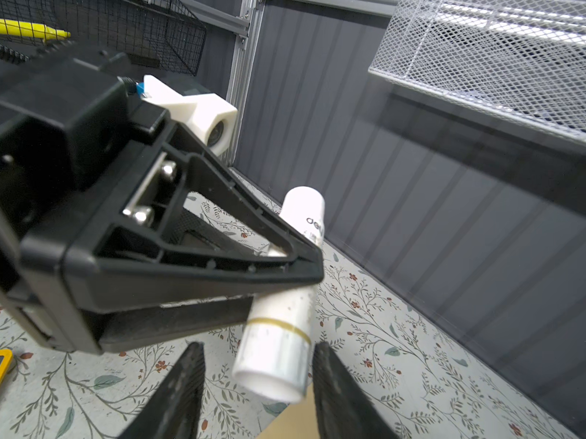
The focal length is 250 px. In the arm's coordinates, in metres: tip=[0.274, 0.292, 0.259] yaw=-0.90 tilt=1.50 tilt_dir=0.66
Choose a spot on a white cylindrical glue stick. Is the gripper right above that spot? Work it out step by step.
White cylindrical glue stick: pixel (273, 357)
Where the gripper would land: (257, 354)
Offset right in the image ~ 0.001 m
Offset up in the image ~ -0.011 m
Image right, in the arm's axes = (cos(yaw), sin(yaw)) = (cos(-0.90), sin(-0.90)) = (0.622, -0.783)
Image up, in the arm's axes = (-sin(yaw), cos(yaw)) = (0.783, 0.622)
Move = offset right * image right + offset up * image up = 0.001 * (0.622, -0.783) + (-0.011) * (0.783, 0.622) = (-0.008, -0.008) m
Goal = tip + move = (0.274, 0.292) + (-0.008, -0.008) = (0.266, 0.284) m
Distance to move = sqrt((-0.008)**2 + (-0.008)**2) = 0.011 m
Lined up (within 0.02 m)? 0.011 < 0.02, so yes
